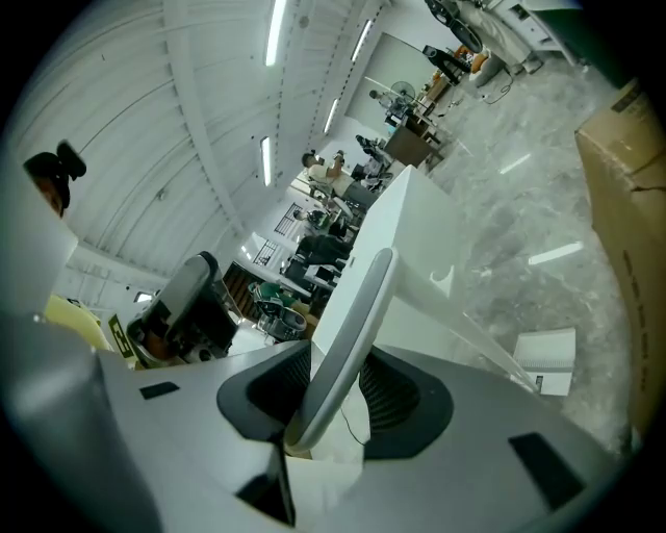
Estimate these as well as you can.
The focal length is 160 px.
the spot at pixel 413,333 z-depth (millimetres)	643
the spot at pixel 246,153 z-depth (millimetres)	2285
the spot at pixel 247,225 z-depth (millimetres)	3661
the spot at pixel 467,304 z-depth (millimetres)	704
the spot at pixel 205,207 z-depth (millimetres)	2119
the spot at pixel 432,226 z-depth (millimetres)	859
